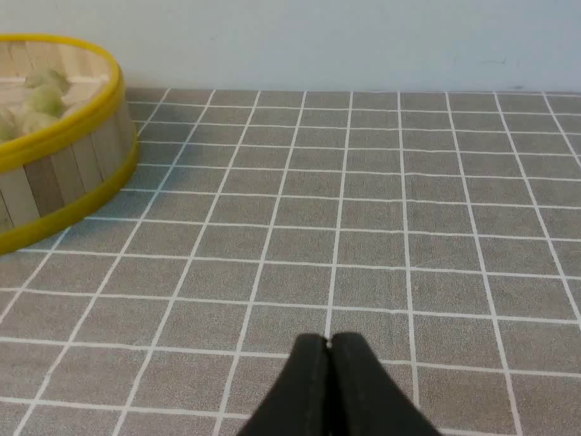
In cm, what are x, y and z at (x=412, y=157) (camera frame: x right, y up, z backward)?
(10.4, 5.2, -49.0)

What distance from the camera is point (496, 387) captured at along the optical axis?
291mm

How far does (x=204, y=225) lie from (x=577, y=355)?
0.26 m

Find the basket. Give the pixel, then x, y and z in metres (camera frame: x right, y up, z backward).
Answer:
(13,185), at (-0.180, 0.021, -0.383)

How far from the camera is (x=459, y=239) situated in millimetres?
395

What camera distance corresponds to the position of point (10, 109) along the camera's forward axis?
0.46 metres

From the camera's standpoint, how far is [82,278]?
377mm

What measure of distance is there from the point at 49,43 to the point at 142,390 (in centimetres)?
37.5

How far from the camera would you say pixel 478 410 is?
28.0 centimetres

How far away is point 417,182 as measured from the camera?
17.98 inches

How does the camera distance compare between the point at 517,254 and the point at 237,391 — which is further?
the point at 517,254

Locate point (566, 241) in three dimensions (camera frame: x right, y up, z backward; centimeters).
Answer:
(18.9, -1.6, -38.8)

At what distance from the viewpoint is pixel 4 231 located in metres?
0.39

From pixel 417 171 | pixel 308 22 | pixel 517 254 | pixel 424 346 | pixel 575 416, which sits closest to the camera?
pixel 575 416

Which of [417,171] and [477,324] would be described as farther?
[417,171]

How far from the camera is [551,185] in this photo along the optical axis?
1.460ft

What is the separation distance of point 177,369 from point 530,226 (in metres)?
0.26

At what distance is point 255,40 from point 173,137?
0.448 feet
